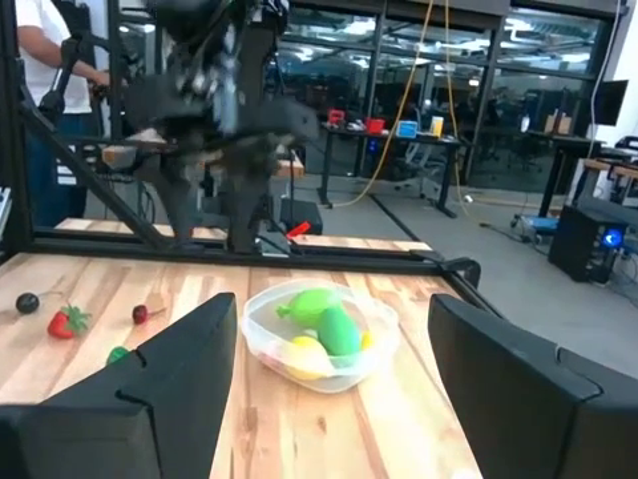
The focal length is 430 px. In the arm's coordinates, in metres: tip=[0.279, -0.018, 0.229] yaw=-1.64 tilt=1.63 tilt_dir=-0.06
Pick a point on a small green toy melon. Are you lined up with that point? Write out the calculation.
Small green toy melon: at (313, 300)
Where the gripper would land if it went straight down: below the picture
Gap right in the picture ≈ 0.018 m
Gap up in the picture ≈ 0.390 m
Picture right, in the arm's axes = (cos(yaw), sin(yaw)) = (cos(-1.64), sin(-1.64)) = (-0.069, -0.998)
Picture up, in the arm's axes = (-sin(yaw), cos(yaw)) = (0.998, -0.069)
Move = gap right × picture right + gap up × picture up = 0.018 × (-0.069, -0.998) + 0.390 × (0.998, -0.069) = (0.388, -0.045) m
Goal = tip + move = (0.279, -0.018) + (0.388, -0.045) = (0.667, -0.063) m
Distance to move = √(0.388² + (-0.045)²) = 0.391 m
Lined up (within 0.02 m)? 0.391 ≥ 0.02, so no
